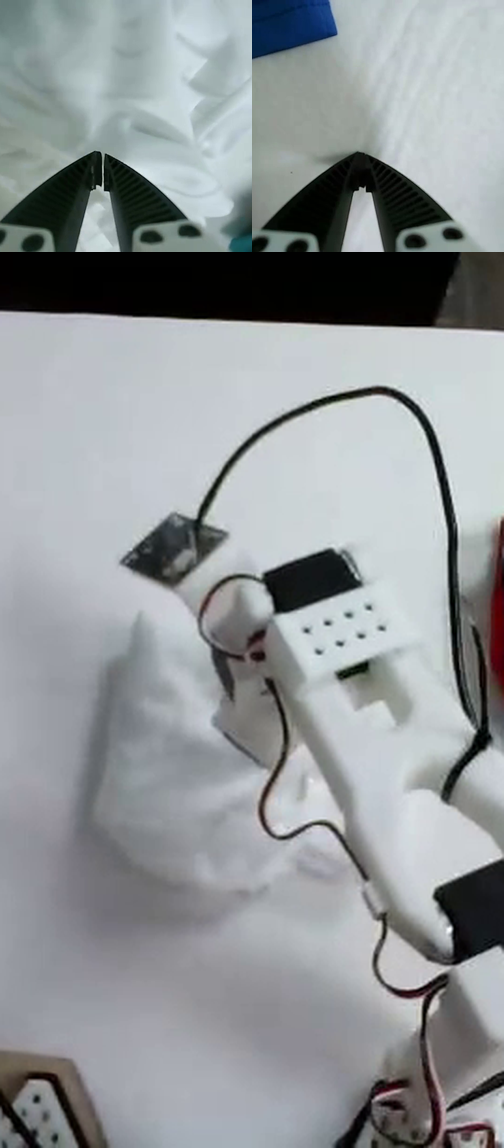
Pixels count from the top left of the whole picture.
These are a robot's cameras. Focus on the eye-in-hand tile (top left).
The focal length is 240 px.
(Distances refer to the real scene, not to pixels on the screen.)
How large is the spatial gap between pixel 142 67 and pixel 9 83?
3.33 inches

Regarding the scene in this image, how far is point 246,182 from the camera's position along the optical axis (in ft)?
0.62

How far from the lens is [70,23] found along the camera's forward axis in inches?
5.49

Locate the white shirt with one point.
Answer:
(115, 89)

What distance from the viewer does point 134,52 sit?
0.488 ft

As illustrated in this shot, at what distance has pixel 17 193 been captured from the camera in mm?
186

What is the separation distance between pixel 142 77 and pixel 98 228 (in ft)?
0.45

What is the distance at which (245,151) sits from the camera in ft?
0.59

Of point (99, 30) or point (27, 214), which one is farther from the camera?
point (99, 30)

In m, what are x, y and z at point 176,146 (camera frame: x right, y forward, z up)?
(0.035, 0.169, -0.014)

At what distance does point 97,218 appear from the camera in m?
0.20

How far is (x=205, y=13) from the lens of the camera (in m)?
0.14

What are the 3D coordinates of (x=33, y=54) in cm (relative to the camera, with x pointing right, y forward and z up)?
(-5.6, 14.2, 4.3)

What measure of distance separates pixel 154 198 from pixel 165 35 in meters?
0.10

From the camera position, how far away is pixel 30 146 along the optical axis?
16.5 cm

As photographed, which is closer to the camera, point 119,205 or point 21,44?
point 119,205

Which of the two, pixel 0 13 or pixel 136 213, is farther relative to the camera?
pixel 0 13

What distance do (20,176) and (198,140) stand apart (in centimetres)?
13.3
